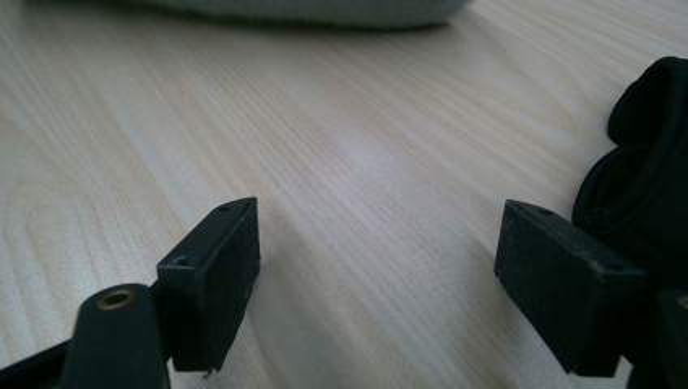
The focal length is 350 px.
The picture puts the black glove at pixel (641, 201) at a depth of 8.7 cm.
In this image, the depth of the point at (513, 373) is roughly 9.2 cm.
The camera is separated from the point at (619, 29) by 16.2 cm.
A straight line from the point at (513, 373) to the black glove at pixel (641, 201) would be 5.4 cm long.
Between the point at (620, 303) and the point at (445, 235), the one closer to the camera is the point at (620, 303).
The straight-line distance between the point at (445, 235) and the point at (531, 219) is 3.7 cm.
The distance from the camera to the point at (67, 290) is 10.3 cm.
As for the point at (409, 284) and the point at (531, 219), the farther away is the point at (409, 284).
